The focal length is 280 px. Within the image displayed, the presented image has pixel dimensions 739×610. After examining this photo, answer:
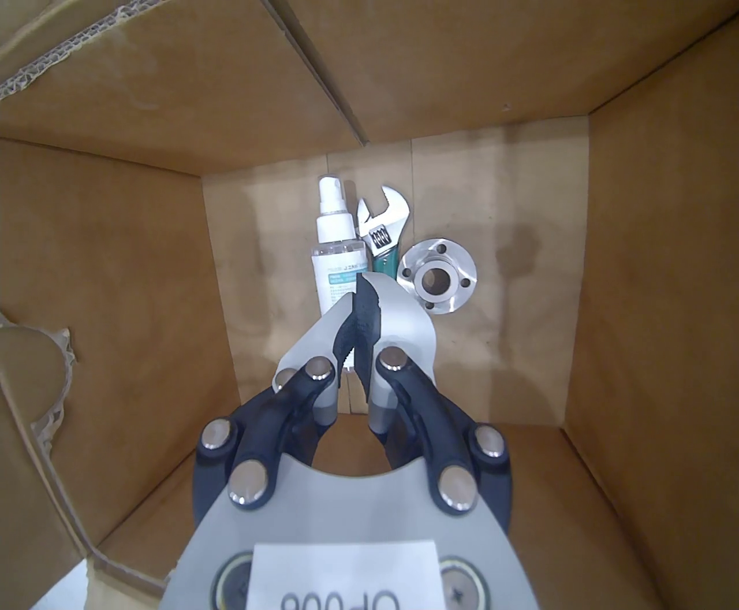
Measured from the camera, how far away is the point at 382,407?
0.087m

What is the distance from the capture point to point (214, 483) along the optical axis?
0.202ft

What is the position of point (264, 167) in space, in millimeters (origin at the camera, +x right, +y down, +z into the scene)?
(-77, -106, 224)

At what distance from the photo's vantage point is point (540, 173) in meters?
0.177

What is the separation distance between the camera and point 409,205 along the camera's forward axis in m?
0.203

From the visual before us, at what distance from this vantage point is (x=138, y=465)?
0.589ft

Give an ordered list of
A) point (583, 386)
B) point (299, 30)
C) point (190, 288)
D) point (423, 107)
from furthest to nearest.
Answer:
point (190, 288), point (583, 386), point (423, 107), point (299, 30)

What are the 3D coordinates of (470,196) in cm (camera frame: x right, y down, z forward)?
(7.9, -7.1, 19.1)

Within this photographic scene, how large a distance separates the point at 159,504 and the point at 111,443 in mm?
56

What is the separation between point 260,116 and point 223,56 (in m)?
0.048

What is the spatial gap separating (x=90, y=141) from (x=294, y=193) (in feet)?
0.414

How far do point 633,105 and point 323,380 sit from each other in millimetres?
201

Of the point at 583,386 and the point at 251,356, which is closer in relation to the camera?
the point at 583,386

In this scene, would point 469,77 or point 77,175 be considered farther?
point 77,175

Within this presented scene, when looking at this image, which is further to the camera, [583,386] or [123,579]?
[583,386]

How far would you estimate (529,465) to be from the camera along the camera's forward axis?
0.604 feet

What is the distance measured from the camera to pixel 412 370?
8.3 cm

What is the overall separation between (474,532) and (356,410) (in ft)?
0.715

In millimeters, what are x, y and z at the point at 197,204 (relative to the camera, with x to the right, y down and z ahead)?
(-139, -79, 235)

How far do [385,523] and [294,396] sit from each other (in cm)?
3.9

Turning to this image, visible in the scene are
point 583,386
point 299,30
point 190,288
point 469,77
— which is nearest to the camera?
point 299,30

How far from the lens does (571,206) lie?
0.578 feet

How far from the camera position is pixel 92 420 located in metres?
0.154
